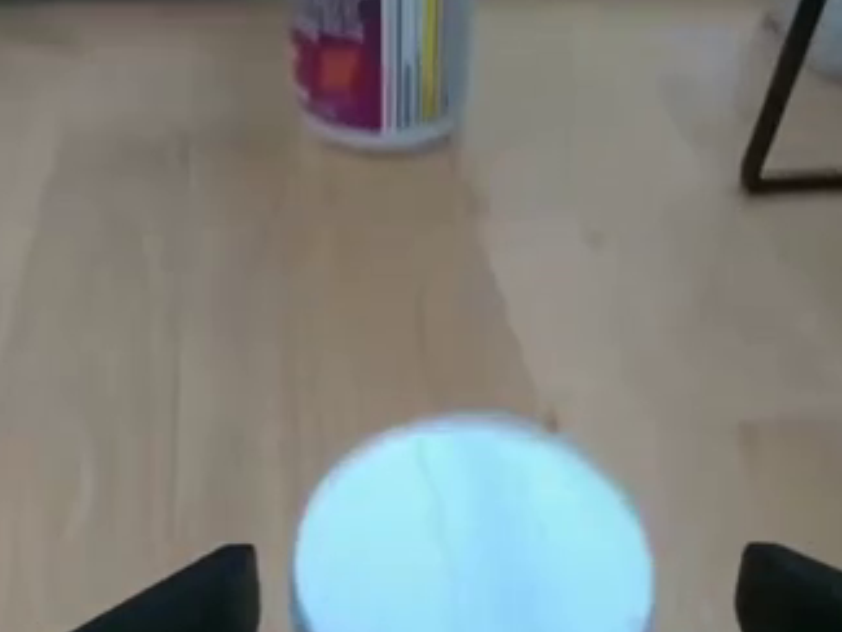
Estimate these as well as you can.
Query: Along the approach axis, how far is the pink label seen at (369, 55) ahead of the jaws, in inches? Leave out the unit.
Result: 8.1
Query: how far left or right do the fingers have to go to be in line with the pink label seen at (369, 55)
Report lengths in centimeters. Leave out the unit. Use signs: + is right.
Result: -2.6
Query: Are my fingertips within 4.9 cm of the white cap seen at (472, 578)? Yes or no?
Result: Yes
